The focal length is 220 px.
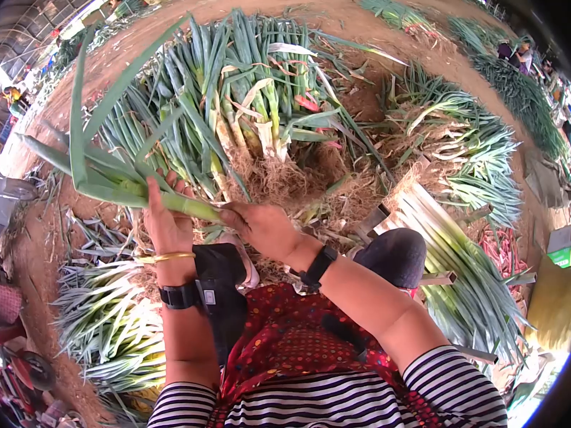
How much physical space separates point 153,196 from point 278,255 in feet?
0.65

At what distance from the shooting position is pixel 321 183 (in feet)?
2.69

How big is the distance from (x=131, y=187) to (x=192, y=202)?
10.5 centimetres

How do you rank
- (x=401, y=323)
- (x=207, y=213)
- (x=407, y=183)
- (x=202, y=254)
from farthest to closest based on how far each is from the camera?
(x=407, y=183) > (x=202, y=254) > (x=207, y=213) > (x=401, y=323)

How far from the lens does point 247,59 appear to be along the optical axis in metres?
0.68

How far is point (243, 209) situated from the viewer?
0.31 metres

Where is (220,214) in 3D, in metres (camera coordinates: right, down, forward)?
(-0.095, 0.001, 0.313)

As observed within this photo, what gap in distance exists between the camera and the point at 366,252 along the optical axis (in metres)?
0.53

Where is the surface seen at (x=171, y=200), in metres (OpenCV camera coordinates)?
(-0.171, -0.019, 0.297)

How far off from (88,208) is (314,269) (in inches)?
55.62

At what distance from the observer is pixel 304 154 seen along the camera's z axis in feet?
2.53

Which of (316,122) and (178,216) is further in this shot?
(316,122)

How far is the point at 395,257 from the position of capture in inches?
16.95

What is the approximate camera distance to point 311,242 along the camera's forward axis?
310 mm

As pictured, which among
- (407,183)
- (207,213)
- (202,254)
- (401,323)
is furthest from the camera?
(407,183)

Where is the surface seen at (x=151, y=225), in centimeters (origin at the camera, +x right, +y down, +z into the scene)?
(-18.7, 1.7, 26.5)

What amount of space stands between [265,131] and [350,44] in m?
1.32

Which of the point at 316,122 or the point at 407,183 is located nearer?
the point at 407,183

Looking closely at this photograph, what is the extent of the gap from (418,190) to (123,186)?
0.84 meters

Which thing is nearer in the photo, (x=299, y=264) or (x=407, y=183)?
(x=299, y=264)

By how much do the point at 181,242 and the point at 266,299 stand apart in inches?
12.28

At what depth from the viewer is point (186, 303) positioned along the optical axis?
0.901 feet

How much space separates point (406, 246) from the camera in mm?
426
